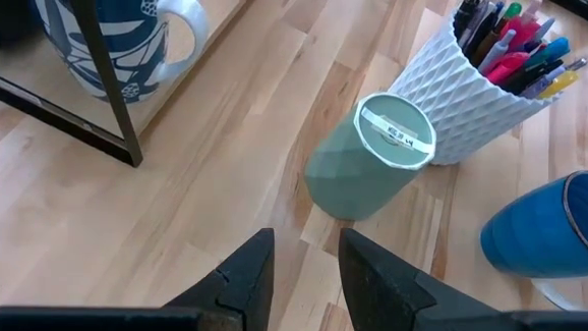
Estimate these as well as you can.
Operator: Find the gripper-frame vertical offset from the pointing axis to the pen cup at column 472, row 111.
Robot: 19 mm up.
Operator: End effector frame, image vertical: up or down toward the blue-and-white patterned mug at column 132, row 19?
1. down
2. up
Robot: 2.
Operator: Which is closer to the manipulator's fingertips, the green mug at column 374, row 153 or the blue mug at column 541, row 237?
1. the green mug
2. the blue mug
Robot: 1.
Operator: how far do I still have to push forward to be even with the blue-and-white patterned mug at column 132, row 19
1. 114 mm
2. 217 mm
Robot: 1.
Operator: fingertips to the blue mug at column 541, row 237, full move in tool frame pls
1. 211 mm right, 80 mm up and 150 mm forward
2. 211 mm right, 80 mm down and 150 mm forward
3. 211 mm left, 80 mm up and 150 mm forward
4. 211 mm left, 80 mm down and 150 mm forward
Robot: 2.
